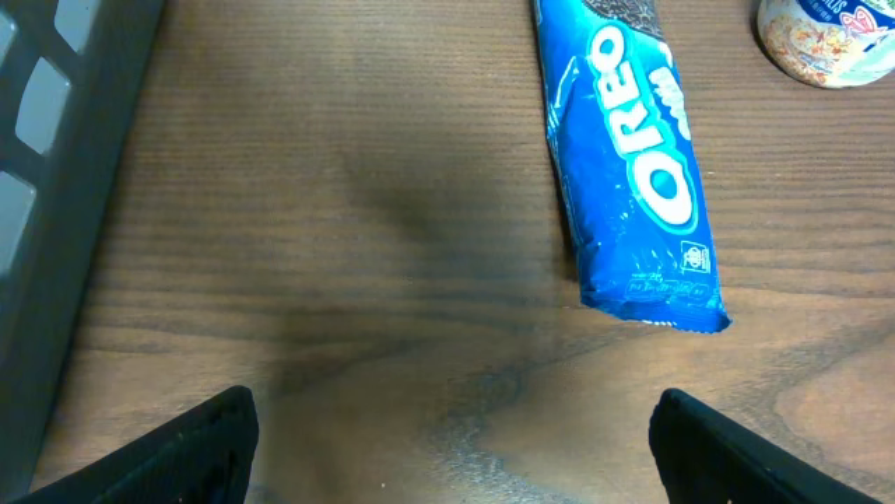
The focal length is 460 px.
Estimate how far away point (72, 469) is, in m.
0.148
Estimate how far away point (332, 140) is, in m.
0.190
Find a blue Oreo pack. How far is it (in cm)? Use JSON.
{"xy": [617, 116], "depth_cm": 17.3}
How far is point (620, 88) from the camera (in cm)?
17.6
